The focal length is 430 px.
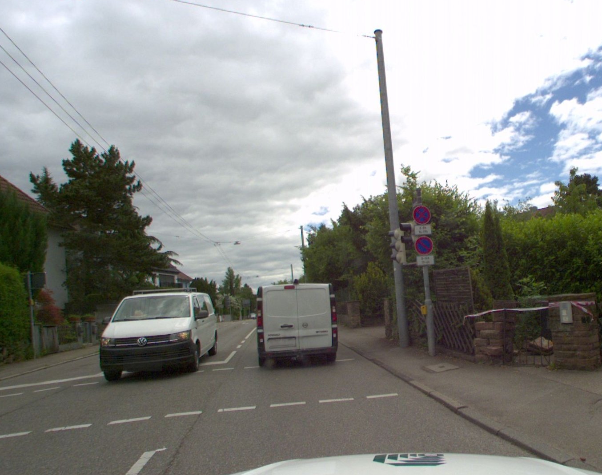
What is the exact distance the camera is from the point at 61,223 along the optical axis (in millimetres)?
33706

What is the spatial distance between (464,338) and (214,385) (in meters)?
4.89

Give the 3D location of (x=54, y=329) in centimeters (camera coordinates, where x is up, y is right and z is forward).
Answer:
(-401, -1003, 2103)

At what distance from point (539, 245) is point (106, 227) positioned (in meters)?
27.8

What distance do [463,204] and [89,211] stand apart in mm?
26144

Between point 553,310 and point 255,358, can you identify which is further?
point 255,358

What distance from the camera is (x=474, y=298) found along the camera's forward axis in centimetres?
863

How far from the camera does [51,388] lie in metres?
10.4

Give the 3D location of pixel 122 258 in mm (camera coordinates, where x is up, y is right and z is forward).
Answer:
(-1620, -11676, 33608)

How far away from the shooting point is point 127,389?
8923 mm

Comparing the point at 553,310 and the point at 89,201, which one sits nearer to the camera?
the point at 553,310

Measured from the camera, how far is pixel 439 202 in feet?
39.8

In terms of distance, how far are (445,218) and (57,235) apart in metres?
29.7

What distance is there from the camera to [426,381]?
6701 mm

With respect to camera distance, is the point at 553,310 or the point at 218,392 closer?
the point at 553,310

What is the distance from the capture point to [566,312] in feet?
19.8

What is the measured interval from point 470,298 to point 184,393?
18.1 ft

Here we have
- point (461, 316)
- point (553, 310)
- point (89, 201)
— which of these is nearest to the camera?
point (553, 310)

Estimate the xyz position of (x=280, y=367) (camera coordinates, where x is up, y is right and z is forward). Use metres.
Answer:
(-2.94, -0.38, 9.99)

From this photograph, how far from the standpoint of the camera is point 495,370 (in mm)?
6726

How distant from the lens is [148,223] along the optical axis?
3516cm

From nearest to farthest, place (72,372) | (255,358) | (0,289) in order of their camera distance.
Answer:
(255,358) < (72,372) < (0,289)

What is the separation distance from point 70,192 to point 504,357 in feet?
92.8
